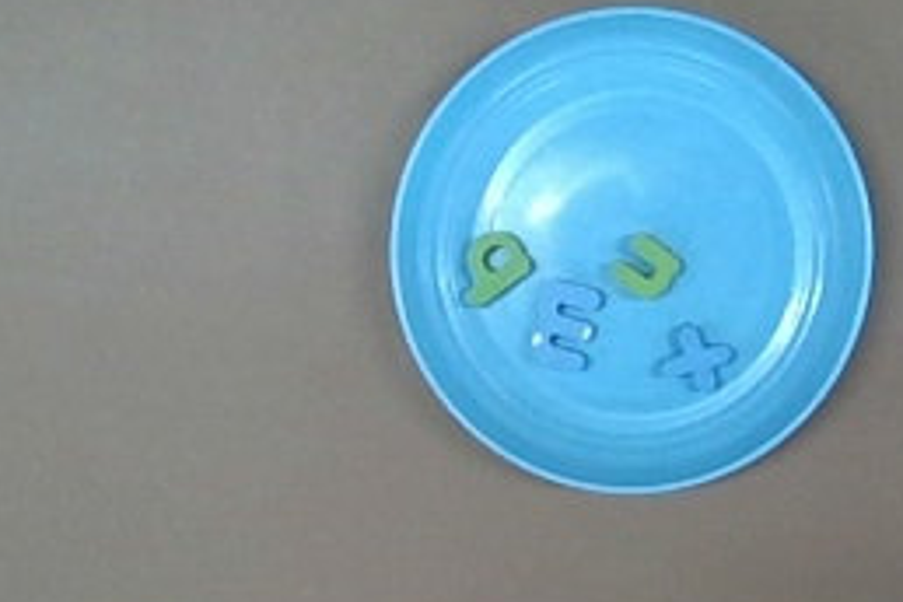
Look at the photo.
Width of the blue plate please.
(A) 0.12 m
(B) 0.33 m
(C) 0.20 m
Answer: C
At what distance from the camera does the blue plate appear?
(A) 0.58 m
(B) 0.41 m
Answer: A
